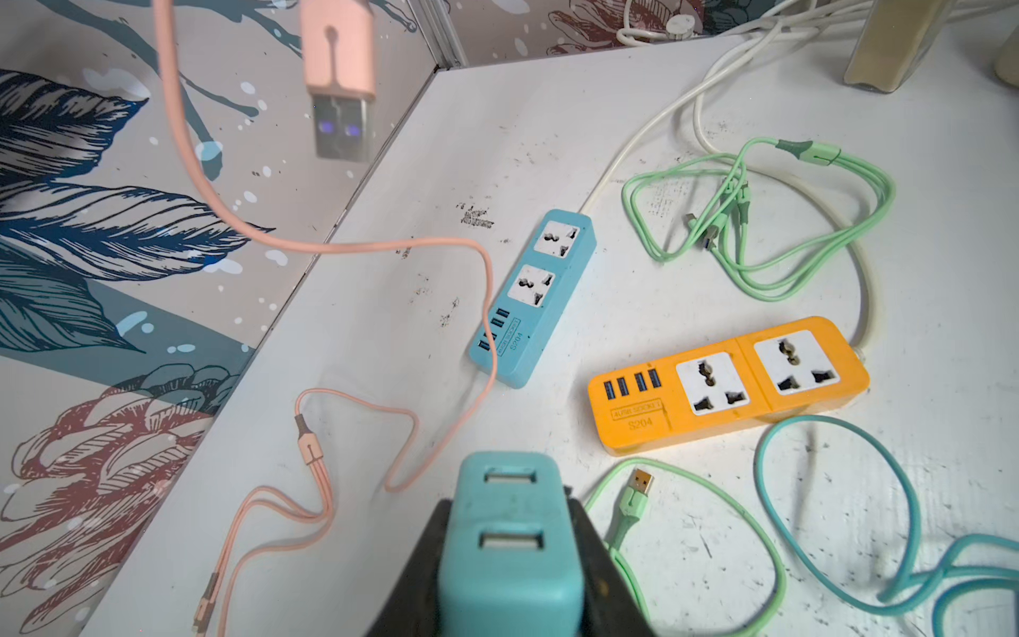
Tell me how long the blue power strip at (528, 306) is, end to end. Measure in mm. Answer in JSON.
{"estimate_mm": 153}
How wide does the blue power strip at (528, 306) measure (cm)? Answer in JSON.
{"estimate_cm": 5.6}
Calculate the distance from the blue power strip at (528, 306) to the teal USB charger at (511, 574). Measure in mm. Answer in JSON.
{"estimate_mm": 252}
